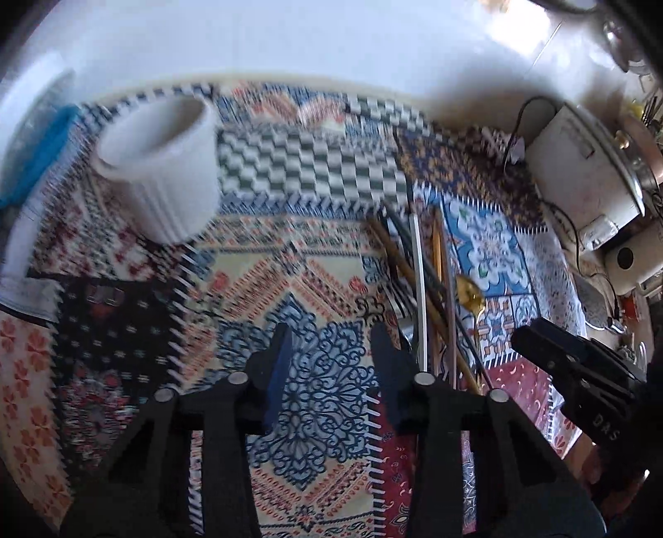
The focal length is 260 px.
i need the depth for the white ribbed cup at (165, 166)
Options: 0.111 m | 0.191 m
0.111 m
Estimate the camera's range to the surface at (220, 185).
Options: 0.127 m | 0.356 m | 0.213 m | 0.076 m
0.213 m
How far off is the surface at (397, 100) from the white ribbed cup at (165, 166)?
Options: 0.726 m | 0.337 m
0.337 m
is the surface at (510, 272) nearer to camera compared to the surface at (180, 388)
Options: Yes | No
No
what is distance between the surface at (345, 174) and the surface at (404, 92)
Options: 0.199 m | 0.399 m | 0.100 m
0.199 m
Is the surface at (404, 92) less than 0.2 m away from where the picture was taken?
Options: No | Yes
No
